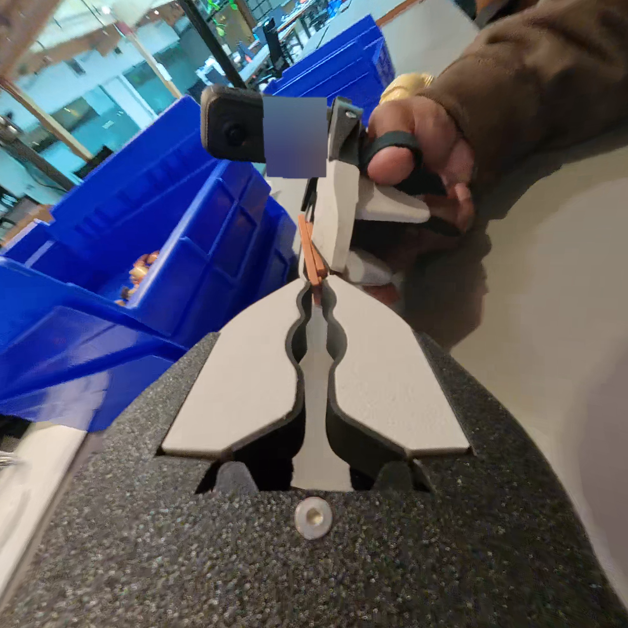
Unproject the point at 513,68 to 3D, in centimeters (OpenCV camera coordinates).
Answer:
(13.8, -17.0, 20.9)

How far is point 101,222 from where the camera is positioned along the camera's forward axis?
369mm

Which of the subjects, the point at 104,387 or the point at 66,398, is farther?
the point at 66,398

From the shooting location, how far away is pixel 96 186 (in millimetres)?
334

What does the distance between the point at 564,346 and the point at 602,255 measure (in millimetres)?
65

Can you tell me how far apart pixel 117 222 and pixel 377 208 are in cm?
34.5

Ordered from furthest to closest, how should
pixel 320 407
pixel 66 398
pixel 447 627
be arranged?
pixel 66 398, pixel 320 407, pixel 447 627

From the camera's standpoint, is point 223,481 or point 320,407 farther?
point 320,407

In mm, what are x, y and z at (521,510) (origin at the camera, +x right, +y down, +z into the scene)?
(36, 34, 55)

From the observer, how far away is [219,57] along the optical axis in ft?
3.887

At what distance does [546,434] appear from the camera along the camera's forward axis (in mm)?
147

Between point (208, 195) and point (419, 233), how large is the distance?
0.509 feet

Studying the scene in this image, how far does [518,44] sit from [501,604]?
1.023 ft

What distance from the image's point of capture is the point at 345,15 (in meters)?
2.028

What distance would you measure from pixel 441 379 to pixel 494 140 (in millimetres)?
218

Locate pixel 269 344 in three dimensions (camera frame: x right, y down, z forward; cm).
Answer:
(-1.3, 0.9, 9.1)

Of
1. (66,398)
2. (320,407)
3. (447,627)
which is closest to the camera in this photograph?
(447,627)

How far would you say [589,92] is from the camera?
8.40 inches

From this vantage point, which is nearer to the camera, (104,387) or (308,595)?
(308,595)

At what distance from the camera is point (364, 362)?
0.085 m

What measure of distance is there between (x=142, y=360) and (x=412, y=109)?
229 mm

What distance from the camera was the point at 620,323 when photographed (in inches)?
6.15

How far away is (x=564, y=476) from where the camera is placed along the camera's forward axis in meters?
0.135
